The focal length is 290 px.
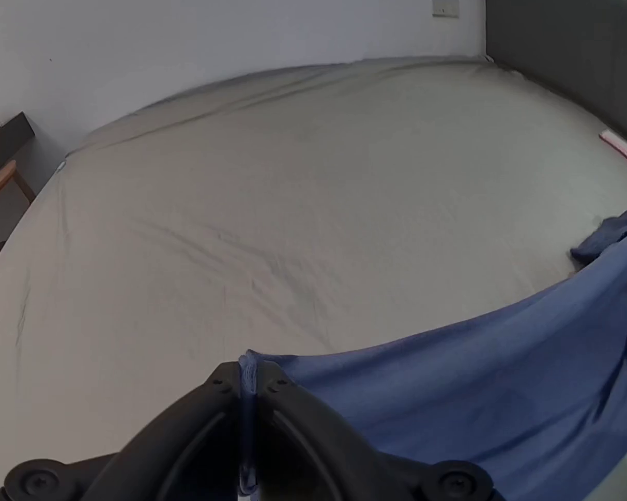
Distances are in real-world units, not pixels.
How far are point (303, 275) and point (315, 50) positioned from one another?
1.09 meters

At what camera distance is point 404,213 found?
427mm

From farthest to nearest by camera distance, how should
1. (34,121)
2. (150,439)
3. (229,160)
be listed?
(34,121) > (229,160) > (150,439)

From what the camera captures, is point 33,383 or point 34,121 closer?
point 33,383

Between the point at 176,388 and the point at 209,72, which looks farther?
the point at 209,72

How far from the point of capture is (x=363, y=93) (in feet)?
2.61

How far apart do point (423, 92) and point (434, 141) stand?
13.15 inches

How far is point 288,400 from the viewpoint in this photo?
8.3 centimetres

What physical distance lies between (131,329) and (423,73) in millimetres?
1175

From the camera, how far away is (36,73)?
0.67 meters

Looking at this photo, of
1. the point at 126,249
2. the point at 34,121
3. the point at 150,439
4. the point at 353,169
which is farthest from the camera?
the point at 34,121

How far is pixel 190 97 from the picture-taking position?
95.9cm

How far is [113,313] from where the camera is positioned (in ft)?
1.08

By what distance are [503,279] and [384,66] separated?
1.01 meters

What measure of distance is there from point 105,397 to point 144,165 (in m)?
0.56

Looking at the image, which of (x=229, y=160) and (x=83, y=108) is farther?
(x=83, y=108)

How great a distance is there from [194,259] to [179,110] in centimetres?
76.1

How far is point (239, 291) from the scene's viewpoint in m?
0.35

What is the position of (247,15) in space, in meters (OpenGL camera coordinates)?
(-0.201, 0.900, -0.865)

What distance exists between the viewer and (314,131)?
63.1cm

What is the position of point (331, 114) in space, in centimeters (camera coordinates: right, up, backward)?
(5.5, 33.8, -69.3)

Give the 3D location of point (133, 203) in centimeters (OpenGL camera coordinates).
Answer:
(-35.7, 9.5, -50.6)

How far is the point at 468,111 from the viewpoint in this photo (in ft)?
2.22
